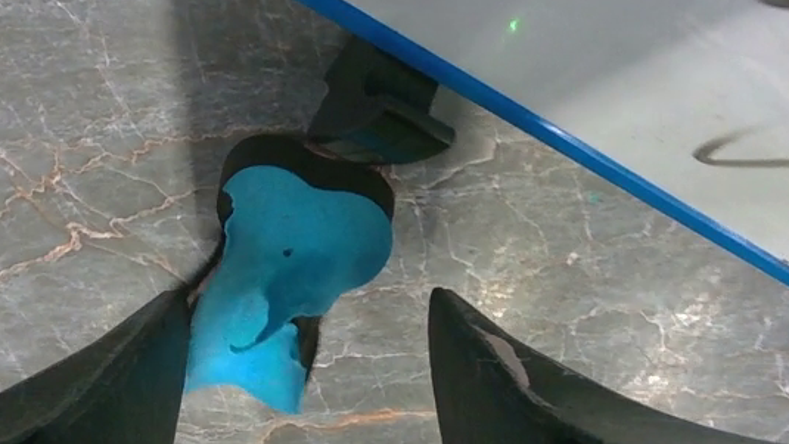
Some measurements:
**Give me the range from the camera to the eraser located at (292, 247).**
The eraser located at (292, 247) sits about 0.129 metres away.

**How far left or right of the fingertips is the eraser located at (292, 247)?**
About 0.002 metres left.

